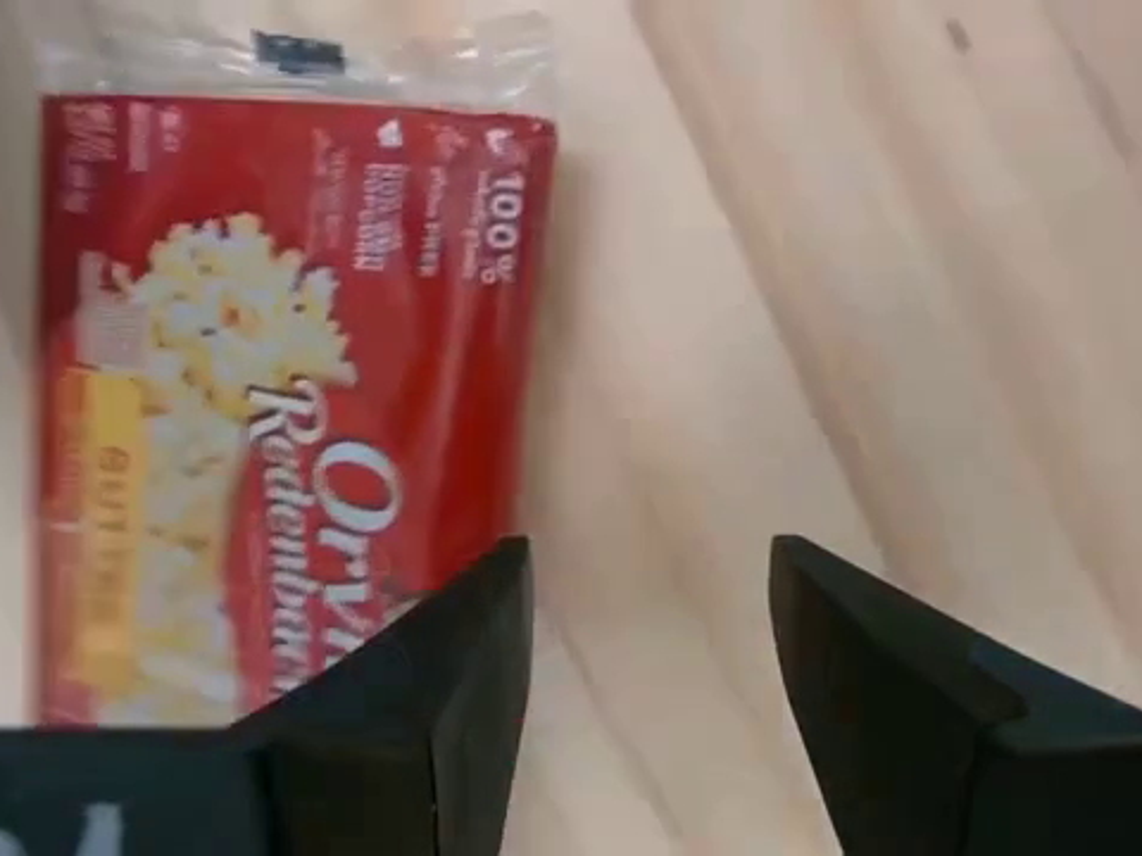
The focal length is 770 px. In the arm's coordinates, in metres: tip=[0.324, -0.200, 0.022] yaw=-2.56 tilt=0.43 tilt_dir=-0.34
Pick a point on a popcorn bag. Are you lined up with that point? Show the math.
Popcorn bag: pixel (298, 186)
Where the gripper would land: (685, 536)
Offset right in the image ≈ -0.056 m
Offset up in the image ≈ 0.056 m
Image right, in the arm's axes = (cos(yaw), sin(yaw)) = (cos(-2.56), sin(-2.56)) = (-0.836, -0.549)
Image up, in the arm's axes = (-sin(yaw), cos(yaw)) = (0.549, -0.836)
Move = offset right · image right + offset up · image up = -0.056 · (-0.836, -0.549) + 0.056 · (0.549, -0.836) = (0.078, -0.016) m
Target = tip + move = (0.324, -0.200) + (0.078, -0.016) = (0.402, -0.216) m
Length of the move = √(0.078² + (-0.016)²) = 0.080 m
Lined up (within 0.02 m)? 0.080 ≥ 0.02, so no
